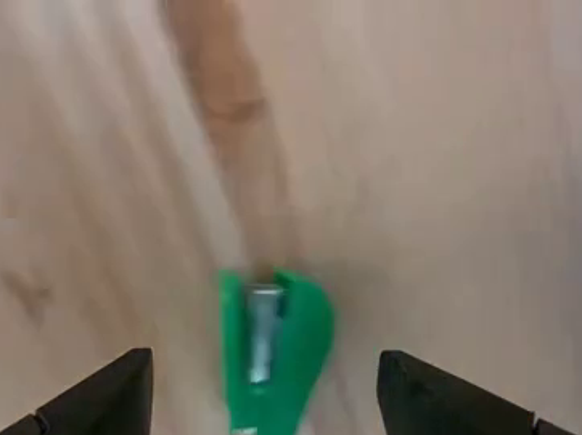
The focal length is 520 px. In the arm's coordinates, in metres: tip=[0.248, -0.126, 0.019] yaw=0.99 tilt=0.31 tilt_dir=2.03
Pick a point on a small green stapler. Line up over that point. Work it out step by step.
Small green stapler: pixel (274, 357)
Spot straight below the gripper: (267, 380)
Error right in the picture ~ 0.002 m
Error up in the picture ~ 0.005 m
Picture right, in the arm's axes = (cos(yaw), sin(yaw)) = (cos(0.99), sin(0.99)) = (0.549, 0.836)
Picture up, in the arm's axes = (-sin(yaw), cos(yaw)) = (-0.836, 0.549)
Move = error right * picture right + error up * picture up = 0.002 * (0.549, 0.836) + 0.005 * (-0.836, 0.549) = (-0.003, 0.004) m
Goal = tip + move = (0.248, -0.126) + (-0.003, 0.004) = (0.245, -0.122) m
Distance to move = sqrt((-0.003)**2 + 0.004**2) = 0.005 m
Lined up before moving (within 0.02 m)? 0.005 < 0.02, so yes
